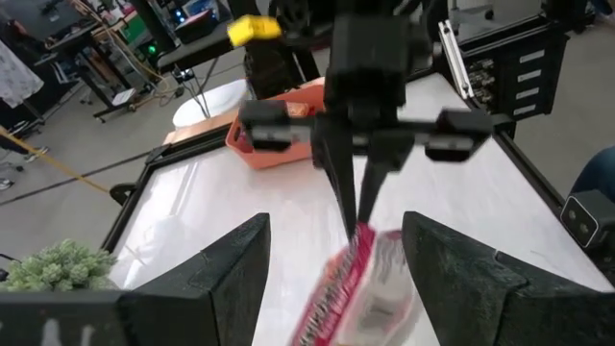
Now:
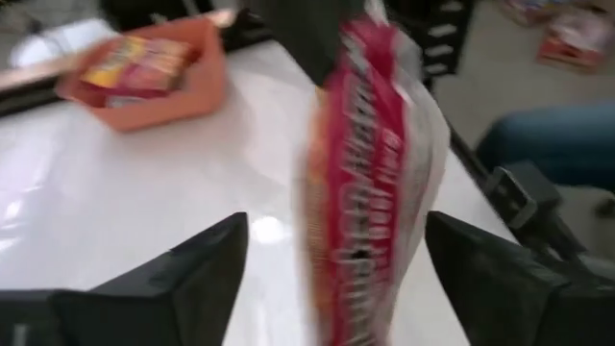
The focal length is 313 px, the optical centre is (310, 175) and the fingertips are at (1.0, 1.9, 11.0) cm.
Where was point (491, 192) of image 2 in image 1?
[564, 218]
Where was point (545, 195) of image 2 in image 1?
[609, 218]
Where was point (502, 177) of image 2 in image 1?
[571, 204]
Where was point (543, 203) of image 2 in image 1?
[608, 225]
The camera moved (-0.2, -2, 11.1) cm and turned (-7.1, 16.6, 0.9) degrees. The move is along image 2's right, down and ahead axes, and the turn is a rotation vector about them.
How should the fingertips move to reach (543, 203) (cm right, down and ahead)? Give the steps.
In image 1: (608, 225)
Lens distortion: small
With the camera's turn undone = (608, 225) rotated by (7.1, -16.6, -0.9) degrees = (468, 177)
Parallax in x = 468 - 543 = -75 px
Pixels from centre = 468 - 310 = 158 px
Depth = (focal length · move right - pixels from centre · move ahead) / parallax = (313 · (-0.2) - 158 · 11.1) / (-75) = (-62.6 - 1753.8) / (-75) = -1816.4 / (-75) = 24.2 cm
Right of the camera ≈ 18.3 cm
Down from the camera ≈ 2.2 cm
From the fingertips = (right, down, depth) - fingertips = (18.3, 2.2, 24.2) - (1.0, 1.9, 11.0) = (17.3, 0.3, 13.2) cm
Would the fingertips close on that exact spot? no
